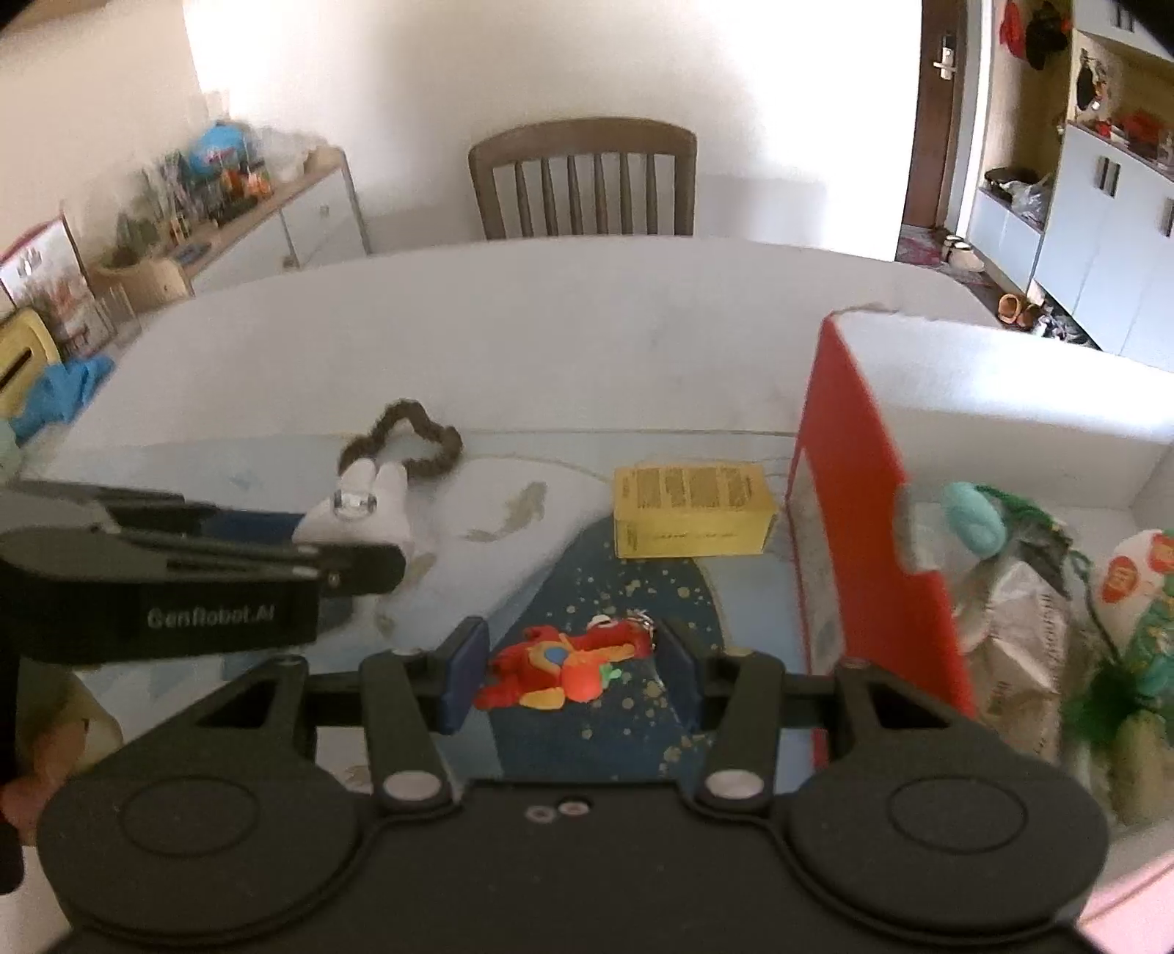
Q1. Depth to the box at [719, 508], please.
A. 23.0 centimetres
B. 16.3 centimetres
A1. A. 23.0 centimetres

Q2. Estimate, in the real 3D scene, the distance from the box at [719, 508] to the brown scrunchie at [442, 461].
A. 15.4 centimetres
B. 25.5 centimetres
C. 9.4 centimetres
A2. A. 15.4 centimetres

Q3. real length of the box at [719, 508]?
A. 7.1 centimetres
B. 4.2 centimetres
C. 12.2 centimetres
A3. A. 7.1 centimetres

